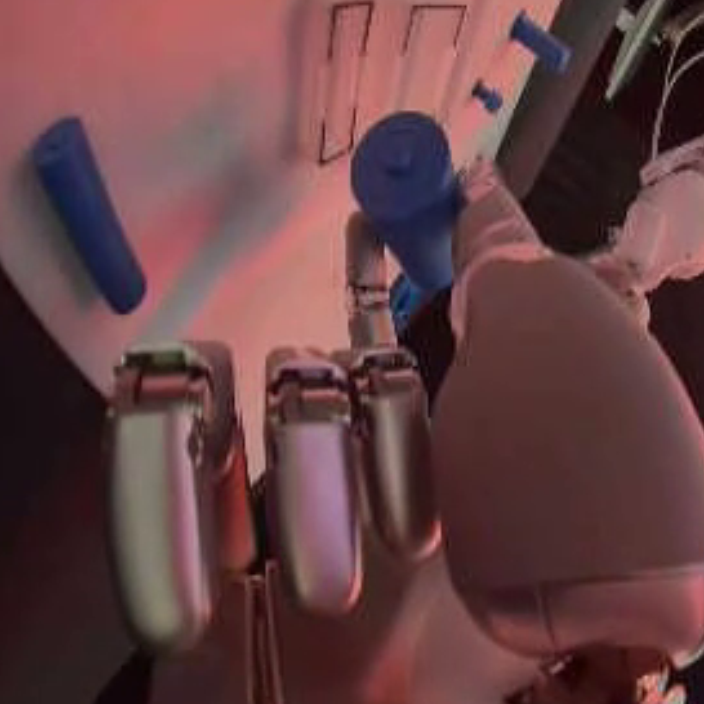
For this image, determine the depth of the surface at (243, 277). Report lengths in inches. 6.5 inches
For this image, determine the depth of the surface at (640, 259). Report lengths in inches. 9.3 inches
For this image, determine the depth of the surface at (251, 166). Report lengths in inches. 5.1 inches
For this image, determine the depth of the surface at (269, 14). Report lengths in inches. 3.6 inches
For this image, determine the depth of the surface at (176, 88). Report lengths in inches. 3.5 inches
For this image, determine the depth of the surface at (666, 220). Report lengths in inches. 8.7 inches
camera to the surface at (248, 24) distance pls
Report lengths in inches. 3.5 inches
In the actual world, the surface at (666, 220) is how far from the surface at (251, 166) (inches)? 13.6 inches
